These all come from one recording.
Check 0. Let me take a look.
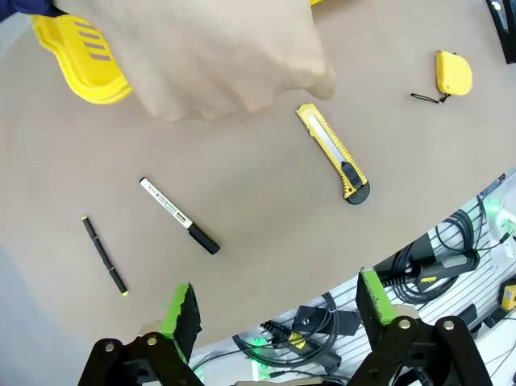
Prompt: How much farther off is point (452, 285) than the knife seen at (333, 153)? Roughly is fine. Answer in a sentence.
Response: Relative to the camera, point (452, 285) is deeper than the knife seen at (333, 153) by 21 centimeters.

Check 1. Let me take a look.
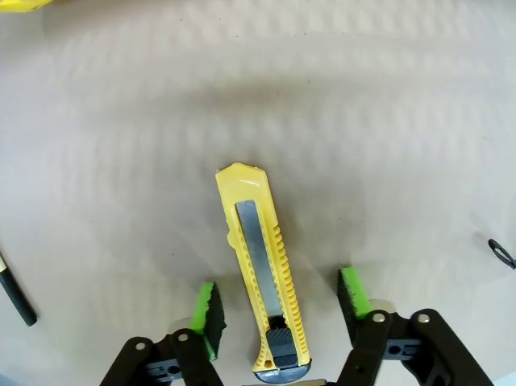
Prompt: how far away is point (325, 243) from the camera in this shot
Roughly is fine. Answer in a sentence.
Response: The estimated depth of point (325, 243) from the camera is 14 centimeters.

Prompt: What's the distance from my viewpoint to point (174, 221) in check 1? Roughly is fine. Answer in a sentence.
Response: The z-distance from the camera to point (174, 221) in check 1 is 14 centimeters.

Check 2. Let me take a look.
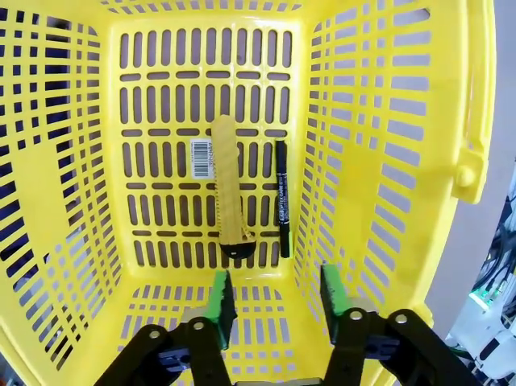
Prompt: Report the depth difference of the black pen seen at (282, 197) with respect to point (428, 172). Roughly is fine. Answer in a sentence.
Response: With point (428, 172) set to zero depth, the black pen seen at (282, 197) sits at 17 centimeters.

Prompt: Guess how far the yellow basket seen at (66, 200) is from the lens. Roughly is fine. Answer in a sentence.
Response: The estimated depth of the yellow basket seen at (66, 200) from the camera is 19 centimeters.

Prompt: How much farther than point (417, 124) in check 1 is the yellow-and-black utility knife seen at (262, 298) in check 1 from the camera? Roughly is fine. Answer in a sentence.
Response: The distance from the camera to the yellow-and-black utility knife seen at (262, 298) in check 1 exceeds that to point (417, 124) in check 1 by 2 centimeters.

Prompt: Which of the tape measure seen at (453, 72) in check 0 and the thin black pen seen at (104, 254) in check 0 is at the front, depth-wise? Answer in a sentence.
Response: Between the tape measure seen at (453, 72) in check 0 and the thin black pen seen at (104, 254) in check 0, the lens is nearest to the tape measure.

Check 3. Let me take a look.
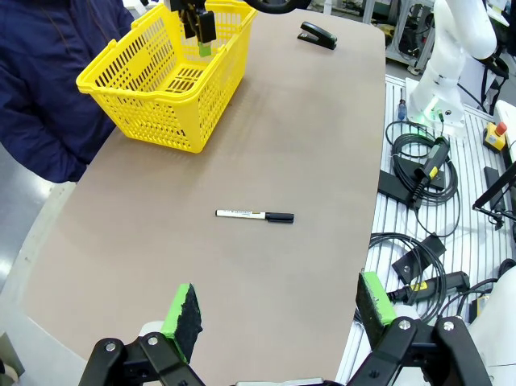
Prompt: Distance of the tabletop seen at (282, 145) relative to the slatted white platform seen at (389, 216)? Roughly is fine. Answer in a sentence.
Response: The direct distance between the slatted white platform seen at (389, 216) and the tabletop seen at (282, 145) works out to 32 centimeters.

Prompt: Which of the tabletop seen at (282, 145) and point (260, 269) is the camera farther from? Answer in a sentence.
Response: Comparing point (260, 269) and the tabletop seen at (282, 145), the more distant object is the tabletop seen at (282, 145).

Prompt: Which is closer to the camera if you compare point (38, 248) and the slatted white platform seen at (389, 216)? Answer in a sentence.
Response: Comparing point (38, 248) with the slatted white platform seen at (389, 216), the nearer to the camera is the slatted white platform seen at (389, 216).

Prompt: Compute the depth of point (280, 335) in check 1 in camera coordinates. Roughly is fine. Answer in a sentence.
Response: The depth of point (280, 335) in check 1 is 15 centimeters.

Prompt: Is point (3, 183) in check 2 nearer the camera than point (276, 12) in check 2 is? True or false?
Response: true

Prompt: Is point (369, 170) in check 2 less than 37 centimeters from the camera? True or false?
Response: true

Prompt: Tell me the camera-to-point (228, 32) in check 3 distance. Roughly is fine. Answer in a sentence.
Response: The camera sees point (228, 32) in check 3 at a depth of 61 centimeters.

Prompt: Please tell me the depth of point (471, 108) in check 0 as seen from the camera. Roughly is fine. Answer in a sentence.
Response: The camera sees point (471, 108) in check 0 at a depth of 34 centimeters.

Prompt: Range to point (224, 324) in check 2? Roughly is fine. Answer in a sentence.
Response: Looking through the camera, point (224, 324) in check 2 is about 11 centimeters away.

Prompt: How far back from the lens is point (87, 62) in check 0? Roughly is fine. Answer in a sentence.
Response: From the lens, point (87, 62) in check 0 is about 17 centimeters away.

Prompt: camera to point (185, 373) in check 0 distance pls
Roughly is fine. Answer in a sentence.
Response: The camera sees point (185, 373) in check 0 at a depth of 8 centimeters.

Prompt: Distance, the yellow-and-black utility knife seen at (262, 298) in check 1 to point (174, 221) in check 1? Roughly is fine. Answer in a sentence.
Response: Taking depth into account, the yellow-and-black utility knife seen at (262, 298) in check 1 and point (174, 221) in check 1 are 6 centimeters apart.

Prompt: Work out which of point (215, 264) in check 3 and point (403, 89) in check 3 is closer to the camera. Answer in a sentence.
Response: Of point (215, 264) in check 3 and point (403, 89) in check 3, the camera is closer to point (215, 264) in check 3.

